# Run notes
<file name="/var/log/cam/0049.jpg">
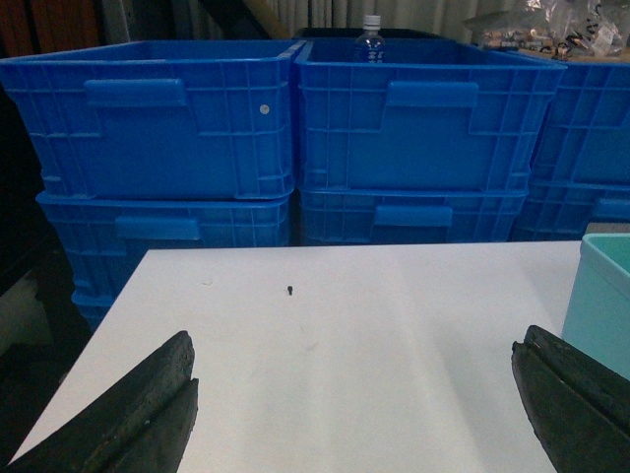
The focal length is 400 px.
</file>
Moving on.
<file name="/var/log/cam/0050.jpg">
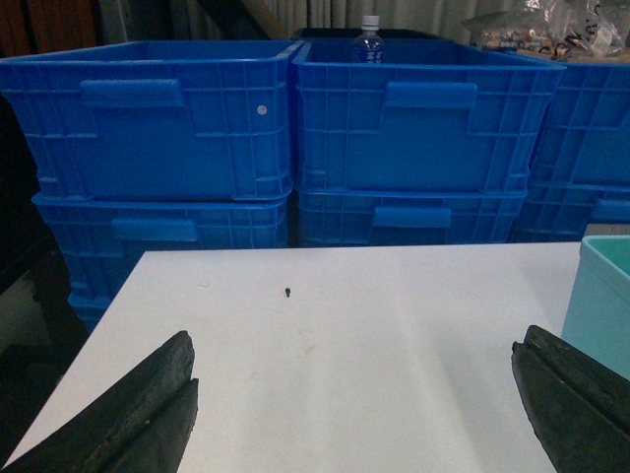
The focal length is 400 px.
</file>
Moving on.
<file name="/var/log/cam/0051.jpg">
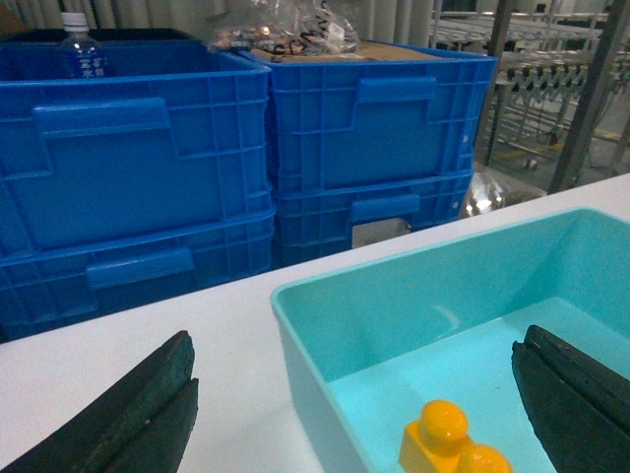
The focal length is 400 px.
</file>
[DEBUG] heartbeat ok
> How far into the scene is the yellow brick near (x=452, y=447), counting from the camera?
20.7 centimetres
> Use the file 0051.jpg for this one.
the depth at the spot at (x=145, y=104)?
34.6 centimetres
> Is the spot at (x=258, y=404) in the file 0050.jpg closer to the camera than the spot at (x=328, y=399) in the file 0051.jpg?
No
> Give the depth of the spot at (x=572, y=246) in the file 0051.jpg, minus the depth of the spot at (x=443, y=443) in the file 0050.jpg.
9.6 centimetres
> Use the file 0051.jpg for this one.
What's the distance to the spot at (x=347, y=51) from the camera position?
67.0 centimetres
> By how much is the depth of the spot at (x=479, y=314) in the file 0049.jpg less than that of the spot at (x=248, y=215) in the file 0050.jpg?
8.5 centimetres
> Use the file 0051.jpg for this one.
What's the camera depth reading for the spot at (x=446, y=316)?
34.2 centimetres
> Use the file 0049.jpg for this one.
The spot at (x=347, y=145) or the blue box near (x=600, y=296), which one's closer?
The blue box near (x=600, y=296)
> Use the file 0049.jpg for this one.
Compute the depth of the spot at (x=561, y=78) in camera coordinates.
49.0 centimetres
